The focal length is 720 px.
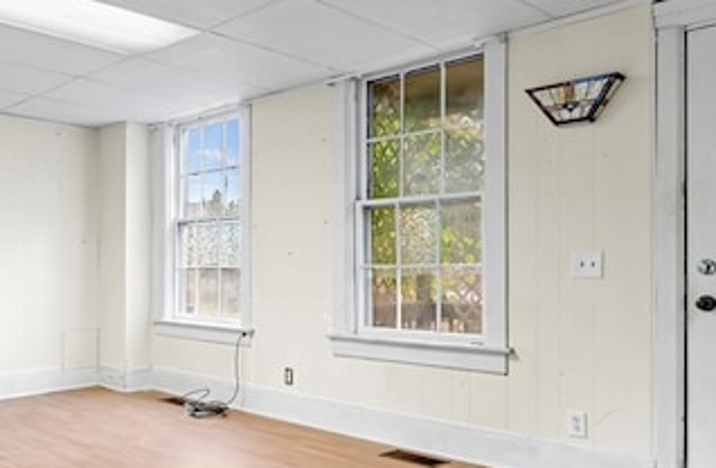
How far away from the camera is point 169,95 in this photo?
5067 mm

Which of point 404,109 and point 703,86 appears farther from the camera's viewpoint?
point 404,109

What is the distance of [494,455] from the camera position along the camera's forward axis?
4034 mm

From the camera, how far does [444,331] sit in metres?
4.39

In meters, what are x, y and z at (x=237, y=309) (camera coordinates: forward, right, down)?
(5.52, -0.95, 0.59)

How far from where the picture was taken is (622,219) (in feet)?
12.2

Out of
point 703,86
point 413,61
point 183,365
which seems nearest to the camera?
point 703,86

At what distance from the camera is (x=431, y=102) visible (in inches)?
178

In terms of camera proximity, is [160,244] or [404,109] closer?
[404,109]

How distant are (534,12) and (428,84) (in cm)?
88

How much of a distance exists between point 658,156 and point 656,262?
1.57ft

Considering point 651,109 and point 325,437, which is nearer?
point 651,109

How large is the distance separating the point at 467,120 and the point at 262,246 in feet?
5.62

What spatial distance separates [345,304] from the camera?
471 cm

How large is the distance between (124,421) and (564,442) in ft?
8.97

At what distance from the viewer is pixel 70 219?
590 cm

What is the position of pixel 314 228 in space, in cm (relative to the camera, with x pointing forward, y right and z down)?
(491, -32, -3)

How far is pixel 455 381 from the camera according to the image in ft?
13.9

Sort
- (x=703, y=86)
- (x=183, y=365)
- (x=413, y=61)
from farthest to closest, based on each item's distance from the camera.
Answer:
(x=183, y=365), (x=413, y=61), (x=703, y=86)

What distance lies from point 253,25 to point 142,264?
2.94 m

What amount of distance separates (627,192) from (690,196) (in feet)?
0.83

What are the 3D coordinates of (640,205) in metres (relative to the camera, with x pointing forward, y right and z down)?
(3.67, 1.26, -0.12)

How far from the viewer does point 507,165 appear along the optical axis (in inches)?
160
